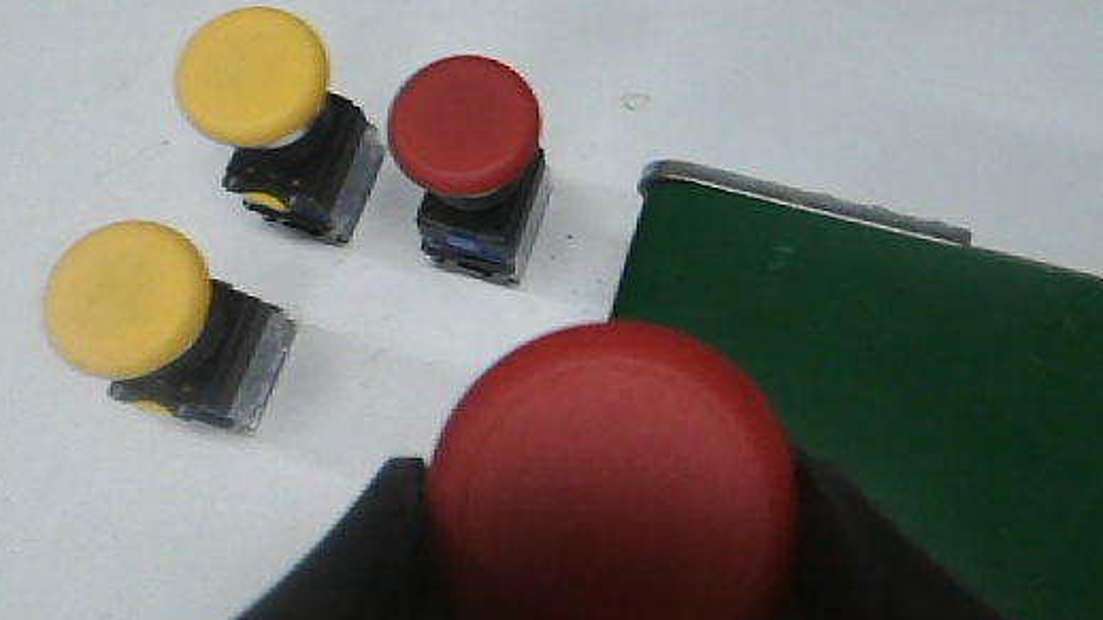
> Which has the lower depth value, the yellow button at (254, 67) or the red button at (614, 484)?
The red button is nearer.
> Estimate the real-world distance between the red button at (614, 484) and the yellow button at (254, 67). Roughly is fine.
They're about 20 cm apart.
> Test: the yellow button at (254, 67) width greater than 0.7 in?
yes
